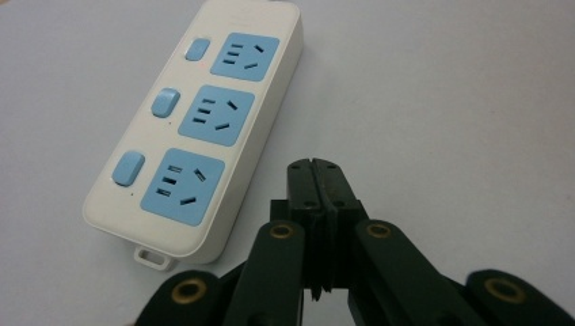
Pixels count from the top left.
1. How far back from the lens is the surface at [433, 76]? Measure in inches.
Approx. 7.4in
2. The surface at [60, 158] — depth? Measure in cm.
Approx. 19.9cm
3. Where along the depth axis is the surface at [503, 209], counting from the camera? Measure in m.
Approx. 0.150m
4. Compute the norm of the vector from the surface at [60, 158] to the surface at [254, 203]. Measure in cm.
Approx. 14.2cm
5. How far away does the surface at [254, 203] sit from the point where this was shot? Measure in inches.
Approx. 6.6in
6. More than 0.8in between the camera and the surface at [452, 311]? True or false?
True
